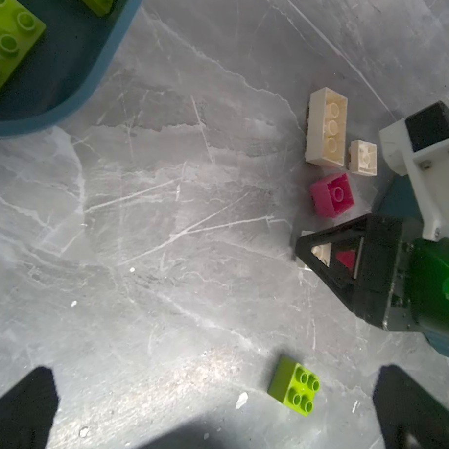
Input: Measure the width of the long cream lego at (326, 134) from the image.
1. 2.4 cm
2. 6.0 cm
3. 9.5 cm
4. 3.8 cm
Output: 4
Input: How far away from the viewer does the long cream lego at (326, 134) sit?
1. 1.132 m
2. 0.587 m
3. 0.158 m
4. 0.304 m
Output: 4
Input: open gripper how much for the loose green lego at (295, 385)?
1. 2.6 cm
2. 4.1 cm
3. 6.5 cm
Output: 2
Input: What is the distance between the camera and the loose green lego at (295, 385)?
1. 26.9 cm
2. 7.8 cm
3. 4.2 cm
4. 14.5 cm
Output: 1
